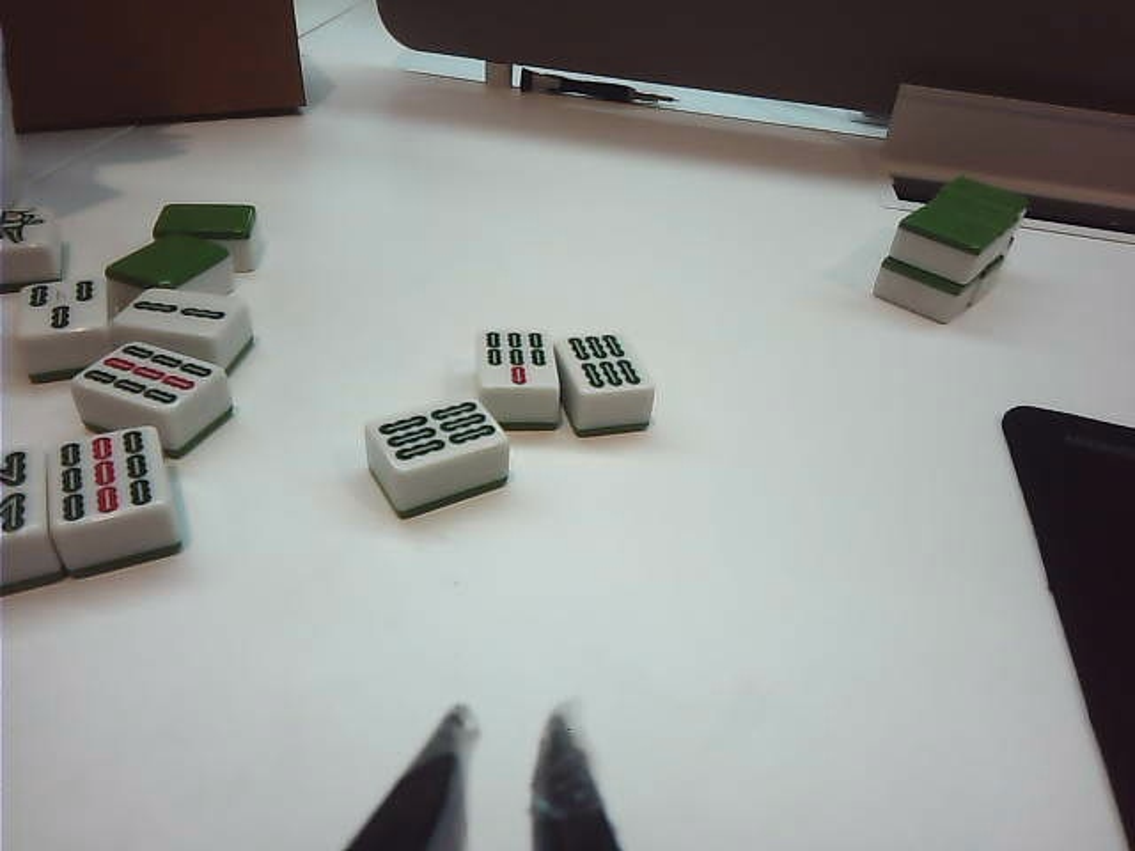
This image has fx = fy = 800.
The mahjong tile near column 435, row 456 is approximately 4.9 cm in width.
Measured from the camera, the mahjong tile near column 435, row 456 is 28.8 cm away.
